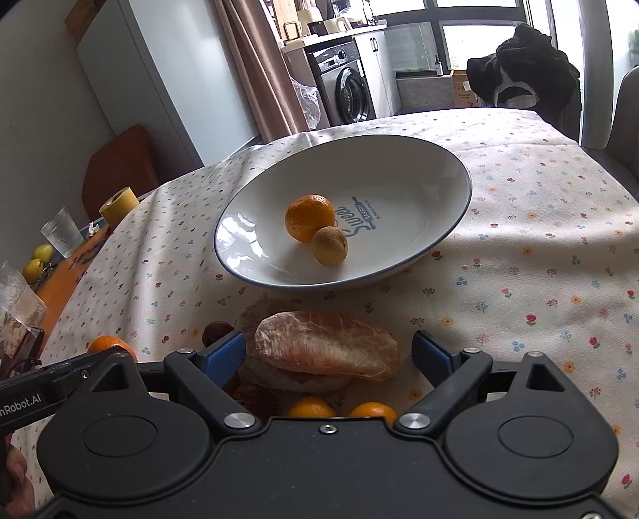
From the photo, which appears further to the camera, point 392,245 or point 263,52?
point 263,52

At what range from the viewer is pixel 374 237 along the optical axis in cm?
22.3

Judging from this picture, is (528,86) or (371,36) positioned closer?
(528,86)

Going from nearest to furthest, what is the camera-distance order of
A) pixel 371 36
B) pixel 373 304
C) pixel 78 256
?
pixel 373 304, pixel 78 256, pixel 371 36

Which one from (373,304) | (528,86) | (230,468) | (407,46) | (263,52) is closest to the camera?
(230,468)

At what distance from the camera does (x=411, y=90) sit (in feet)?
7.558

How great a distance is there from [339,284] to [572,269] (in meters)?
0.160

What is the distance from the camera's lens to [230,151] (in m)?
1.036

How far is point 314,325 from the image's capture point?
5.86 inches

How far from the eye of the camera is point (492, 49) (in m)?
1.762

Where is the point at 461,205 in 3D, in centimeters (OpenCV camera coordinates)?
(8.4, -3.7, 17.2)

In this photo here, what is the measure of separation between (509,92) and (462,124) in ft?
2.528

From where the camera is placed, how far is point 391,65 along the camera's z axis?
2.201 metres

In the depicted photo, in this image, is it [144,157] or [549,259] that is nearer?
[549,259]

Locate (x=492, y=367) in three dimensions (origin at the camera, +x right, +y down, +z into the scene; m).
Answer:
(0.053, 0.033, 0.081)

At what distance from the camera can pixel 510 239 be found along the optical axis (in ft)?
0.598

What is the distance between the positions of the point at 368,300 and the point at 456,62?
2.809 metres

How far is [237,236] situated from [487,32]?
9.163ft

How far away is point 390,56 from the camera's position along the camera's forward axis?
2226mm

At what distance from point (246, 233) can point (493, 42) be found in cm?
278.7

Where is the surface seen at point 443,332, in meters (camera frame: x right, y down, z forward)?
(0.066, 0.039, 0.156)

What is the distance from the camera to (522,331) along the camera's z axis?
0.140 metres

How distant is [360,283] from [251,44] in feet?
3.967
